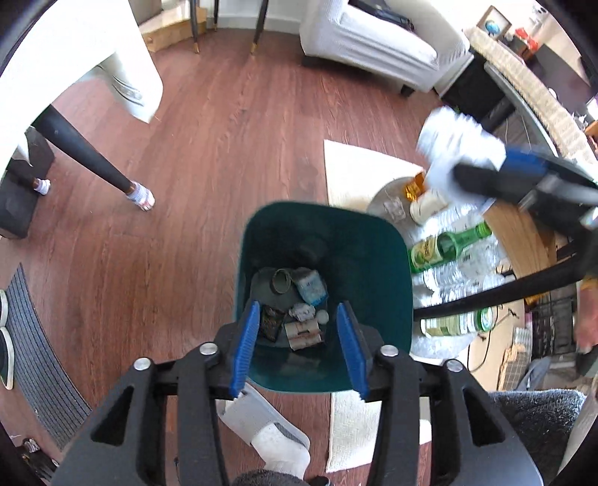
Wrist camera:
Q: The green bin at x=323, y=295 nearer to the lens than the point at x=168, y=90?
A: Yes.
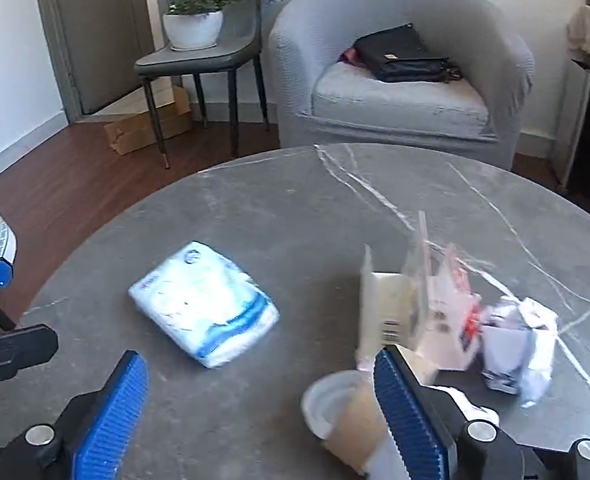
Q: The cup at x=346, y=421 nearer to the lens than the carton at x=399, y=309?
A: Yes.
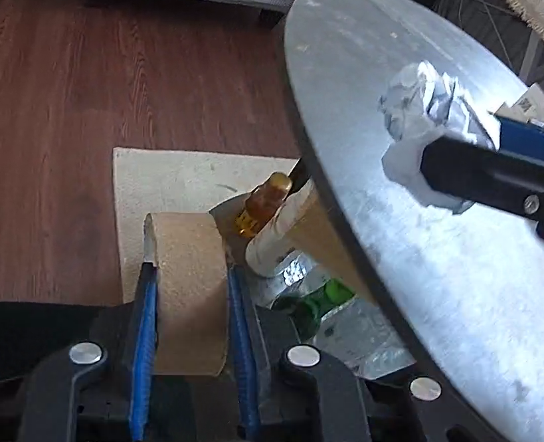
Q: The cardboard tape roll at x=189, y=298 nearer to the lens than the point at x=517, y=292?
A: Yes.
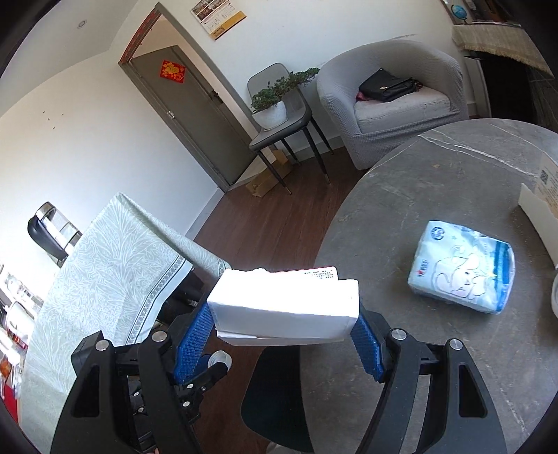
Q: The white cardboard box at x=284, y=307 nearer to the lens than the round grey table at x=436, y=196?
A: Yes.
